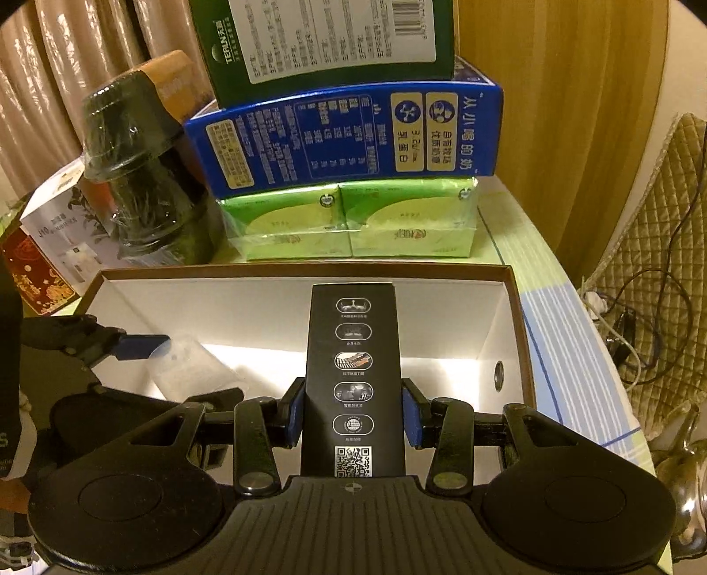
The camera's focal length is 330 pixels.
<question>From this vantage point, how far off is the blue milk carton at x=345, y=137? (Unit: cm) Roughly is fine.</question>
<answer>~25 cm</answer>
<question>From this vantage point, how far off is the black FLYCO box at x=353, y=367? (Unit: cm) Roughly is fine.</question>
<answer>~13 cm</answer>
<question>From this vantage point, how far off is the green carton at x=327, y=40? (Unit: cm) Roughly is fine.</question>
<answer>~19 cm</answer>
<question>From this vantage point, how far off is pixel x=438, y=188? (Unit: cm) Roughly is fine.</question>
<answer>~28 cm</answer>
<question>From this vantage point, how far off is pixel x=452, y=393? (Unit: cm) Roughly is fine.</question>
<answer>~26 cm</answer>
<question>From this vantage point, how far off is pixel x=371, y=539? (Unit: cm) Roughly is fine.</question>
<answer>~4 cm</answer>
